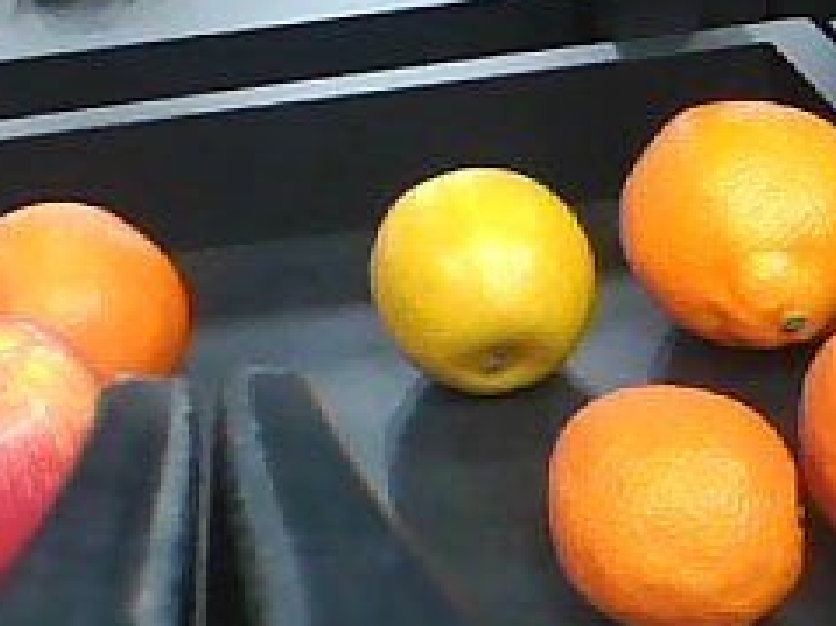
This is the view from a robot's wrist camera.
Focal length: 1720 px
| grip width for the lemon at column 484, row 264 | 8.3 cm |
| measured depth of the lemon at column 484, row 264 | 63.6 cm |
